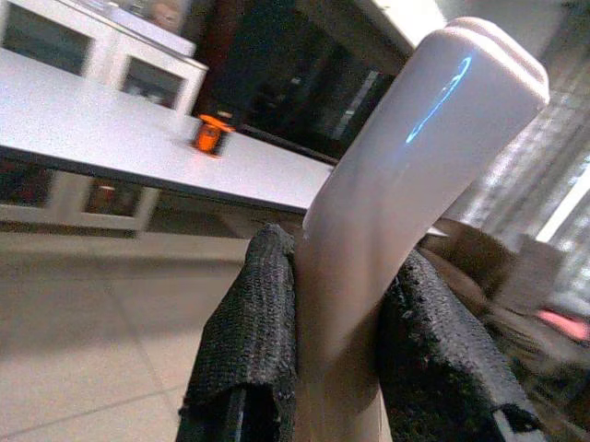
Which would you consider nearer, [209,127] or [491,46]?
[491,46]

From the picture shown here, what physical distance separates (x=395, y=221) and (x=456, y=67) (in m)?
0.028

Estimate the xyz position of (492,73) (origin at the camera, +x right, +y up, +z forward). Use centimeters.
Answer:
(3.3, 2.4, 6.3)

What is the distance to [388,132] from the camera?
67 mm

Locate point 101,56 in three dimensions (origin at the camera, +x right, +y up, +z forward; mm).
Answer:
(-616, 504, 1163)

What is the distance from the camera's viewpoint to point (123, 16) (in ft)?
4.017

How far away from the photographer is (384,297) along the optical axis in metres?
0.072

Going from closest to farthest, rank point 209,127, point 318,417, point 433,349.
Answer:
point 433,349 → point 318,417 → point 209,127

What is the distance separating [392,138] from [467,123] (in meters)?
0.013

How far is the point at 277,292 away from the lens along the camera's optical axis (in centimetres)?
6.5

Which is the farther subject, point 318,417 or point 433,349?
point 318,417

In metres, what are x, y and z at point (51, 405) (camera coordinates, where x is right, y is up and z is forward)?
(-0.569, -0.436, 0.853)

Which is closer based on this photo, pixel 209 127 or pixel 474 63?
pixel 474 63

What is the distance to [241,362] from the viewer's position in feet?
0.180

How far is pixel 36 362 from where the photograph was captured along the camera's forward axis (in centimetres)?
90.9

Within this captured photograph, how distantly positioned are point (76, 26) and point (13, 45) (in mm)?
173

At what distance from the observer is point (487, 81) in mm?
63

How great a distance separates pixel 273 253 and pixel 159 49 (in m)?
1.400

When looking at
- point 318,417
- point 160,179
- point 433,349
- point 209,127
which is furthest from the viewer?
point 209,127

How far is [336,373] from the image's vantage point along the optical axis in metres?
0.074

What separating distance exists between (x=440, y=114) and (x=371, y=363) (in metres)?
0.050

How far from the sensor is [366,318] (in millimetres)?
71
